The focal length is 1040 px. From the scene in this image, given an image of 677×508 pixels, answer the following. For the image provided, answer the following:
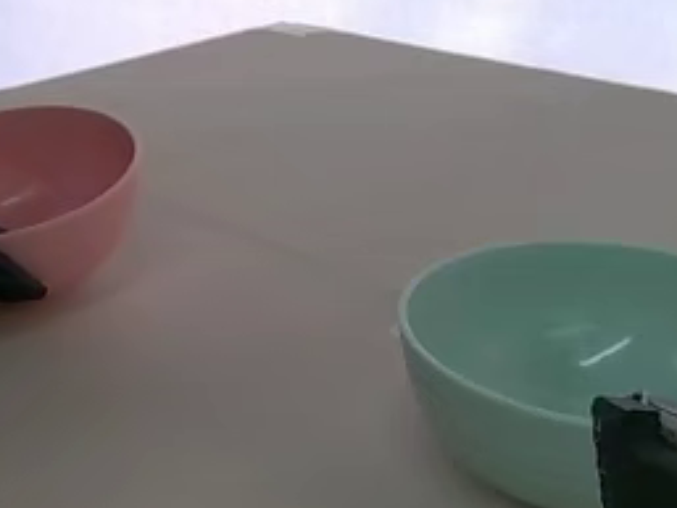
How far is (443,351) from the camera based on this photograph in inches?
14.58

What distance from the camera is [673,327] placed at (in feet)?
1.335

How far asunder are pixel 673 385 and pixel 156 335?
200 mm

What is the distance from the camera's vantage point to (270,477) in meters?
0.349

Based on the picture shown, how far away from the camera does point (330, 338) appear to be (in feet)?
1.440

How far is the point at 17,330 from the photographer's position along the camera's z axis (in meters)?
0.439

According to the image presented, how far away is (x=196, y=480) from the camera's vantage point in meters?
0.348

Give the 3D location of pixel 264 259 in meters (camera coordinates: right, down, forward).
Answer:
(-0.037, 0.003, 0.512)

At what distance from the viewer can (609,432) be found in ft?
0.335

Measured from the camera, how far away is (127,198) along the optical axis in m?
0.464

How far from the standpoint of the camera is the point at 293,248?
52.2 centimetres

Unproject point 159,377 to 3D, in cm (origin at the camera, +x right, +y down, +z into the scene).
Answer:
(-7.2, 4.9, 40.8)

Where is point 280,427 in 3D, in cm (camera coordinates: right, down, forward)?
(-2.2, 6.3, 37.8)
